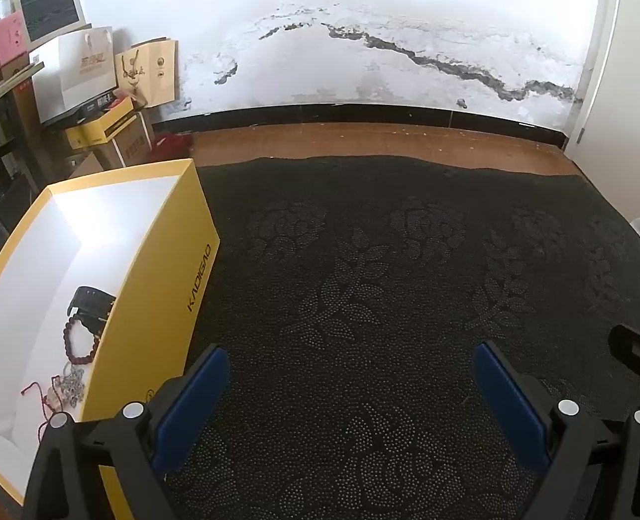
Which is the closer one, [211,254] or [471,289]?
[471,289]

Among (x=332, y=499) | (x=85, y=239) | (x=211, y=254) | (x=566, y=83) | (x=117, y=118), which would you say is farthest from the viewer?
(x=566, y=83)

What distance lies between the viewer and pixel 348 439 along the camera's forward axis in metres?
0.19

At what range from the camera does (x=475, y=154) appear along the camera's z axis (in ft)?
4.15

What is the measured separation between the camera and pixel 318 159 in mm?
429

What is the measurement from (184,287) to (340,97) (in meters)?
1.41

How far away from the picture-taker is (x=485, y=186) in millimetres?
378

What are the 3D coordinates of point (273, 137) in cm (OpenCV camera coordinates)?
(-23.4, -59.3, 138.9)

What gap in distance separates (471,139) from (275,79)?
1.03m

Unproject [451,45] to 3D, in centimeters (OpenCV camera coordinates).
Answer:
(60.0, -103.2, 108.9)

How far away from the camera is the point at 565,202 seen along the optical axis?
1.174 feet

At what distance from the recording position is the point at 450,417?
0.20 metres

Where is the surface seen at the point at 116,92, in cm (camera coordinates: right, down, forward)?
(-94.5, -74.6, 99.8)

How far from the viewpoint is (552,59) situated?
3.269 ft

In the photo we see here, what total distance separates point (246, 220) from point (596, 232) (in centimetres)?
49.6

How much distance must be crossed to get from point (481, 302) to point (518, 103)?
1617 millimetres

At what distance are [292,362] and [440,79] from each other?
1.52 meters

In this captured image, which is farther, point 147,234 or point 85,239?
point 85,239

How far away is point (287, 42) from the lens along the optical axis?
1.15m

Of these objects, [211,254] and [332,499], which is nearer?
[332,499]

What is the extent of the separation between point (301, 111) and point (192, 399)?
1.55 metres

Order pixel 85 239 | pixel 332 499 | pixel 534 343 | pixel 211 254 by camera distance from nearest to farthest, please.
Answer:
pixel 332 499
pixel 534 343
pixel 211 254
pixel 85 239

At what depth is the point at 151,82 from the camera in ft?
3.63
